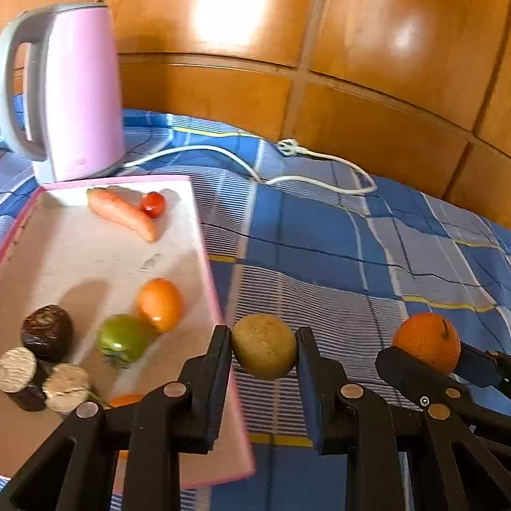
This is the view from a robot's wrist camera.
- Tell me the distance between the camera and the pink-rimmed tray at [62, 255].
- Around 0.227 m.
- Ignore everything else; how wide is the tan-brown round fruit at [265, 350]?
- Around 0.025 m.
